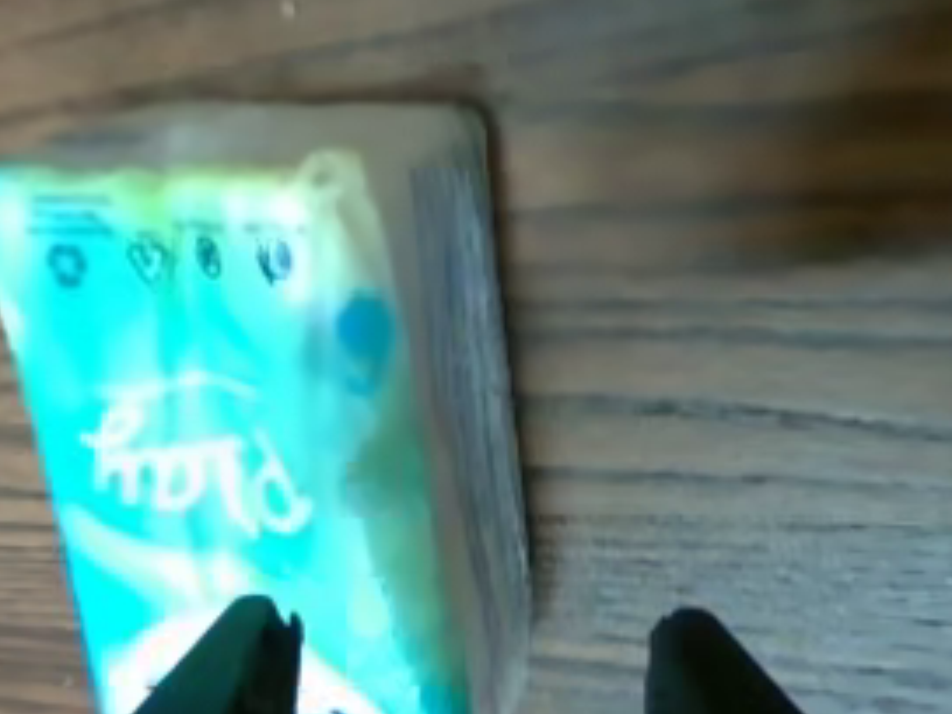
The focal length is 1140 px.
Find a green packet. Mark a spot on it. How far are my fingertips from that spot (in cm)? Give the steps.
Where the fingertips would meet: pixel (502, 664), depth ≈ 9.5 cm
Green packet: pixel (239, 246), depth ≈ 10.7 cm
Ahead = object depth − fingertip depth = 10.7 − 9.5 = 1.2 cm
Right of the fingertips ≈ -2.5 cm
Down from the fingertips ≈ -3.5 cm
Total distance = √(ahead² + right² + down²) = √(1.2² + (-2.5)² + (-3.5)²) = 4.5 cm
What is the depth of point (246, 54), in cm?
13.1
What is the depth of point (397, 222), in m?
0.108
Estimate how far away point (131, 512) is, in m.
0.121
